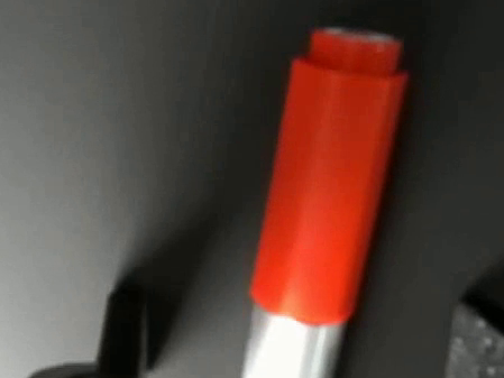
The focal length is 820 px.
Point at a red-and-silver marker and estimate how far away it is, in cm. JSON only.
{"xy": [345, 86], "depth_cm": 12.7}
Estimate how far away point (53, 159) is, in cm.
15.2
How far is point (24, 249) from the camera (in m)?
0.159
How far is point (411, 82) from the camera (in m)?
0.144
